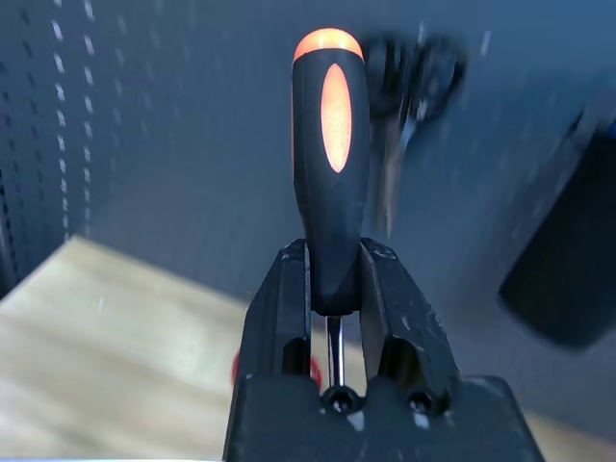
How much distance separates the camera from point <355, 195>?

Roughly 11.7 cm from the viewpoint.

So how far away from us is point <585, 77> in this picture?

Point <585, 77> sits about 23.8 cm away.

Between point <58, 350> and point <566, 99>, what's closest to the camera?

It looks like point <566, 99> is nearer.

At what distance from the camera does point <458, 121> appear?

Somewhere near 26.6 cm.

